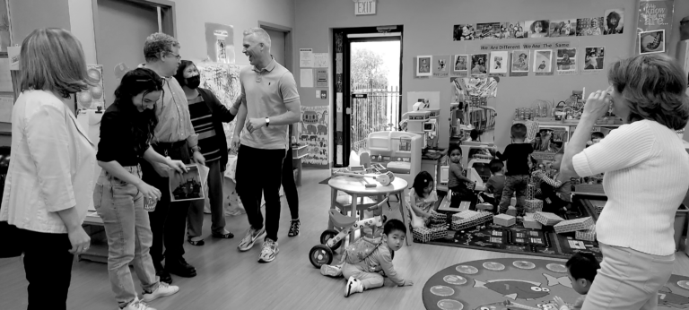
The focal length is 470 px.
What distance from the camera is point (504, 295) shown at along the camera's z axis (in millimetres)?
2760

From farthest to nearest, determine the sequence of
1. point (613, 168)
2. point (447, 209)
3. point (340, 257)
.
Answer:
point (447, 209), point (340, 257), point (613, 168)

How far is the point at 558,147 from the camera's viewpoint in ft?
16.5

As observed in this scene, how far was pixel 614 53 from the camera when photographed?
511 cm

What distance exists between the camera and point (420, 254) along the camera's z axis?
345 centimetres

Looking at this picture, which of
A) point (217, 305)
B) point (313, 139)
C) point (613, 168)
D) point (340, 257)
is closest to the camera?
point (613, 168)

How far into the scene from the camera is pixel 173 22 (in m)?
4.15

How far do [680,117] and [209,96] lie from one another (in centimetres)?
286

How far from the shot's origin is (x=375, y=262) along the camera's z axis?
2.88 m

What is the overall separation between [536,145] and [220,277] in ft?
12.0

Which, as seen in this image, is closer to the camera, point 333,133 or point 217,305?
point 217,305

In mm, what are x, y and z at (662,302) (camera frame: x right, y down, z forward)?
(1795, 833, 2664)

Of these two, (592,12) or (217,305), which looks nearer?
(217,305)

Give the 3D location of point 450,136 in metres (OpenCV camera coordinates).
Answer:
(1.28, -0.22, 5.70)

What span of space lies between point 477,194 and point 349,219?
2.40 metres

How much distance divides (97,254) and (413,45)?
4195 mm

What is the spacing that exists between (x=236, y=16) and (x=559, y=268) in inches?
153

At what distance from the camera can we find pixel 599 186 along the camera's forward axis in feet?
15.8

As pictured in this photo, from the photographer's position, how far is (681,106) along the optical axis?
4.95ft

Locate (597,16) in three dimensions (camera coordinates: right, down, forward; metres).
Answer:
(2.74, -1.50, 5.10)

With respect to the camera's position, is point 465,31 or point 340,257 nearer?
point 340,257

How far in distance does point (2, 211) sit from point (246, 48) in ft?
5.93

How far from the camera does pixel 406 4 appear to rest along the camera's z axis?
584 centimetres
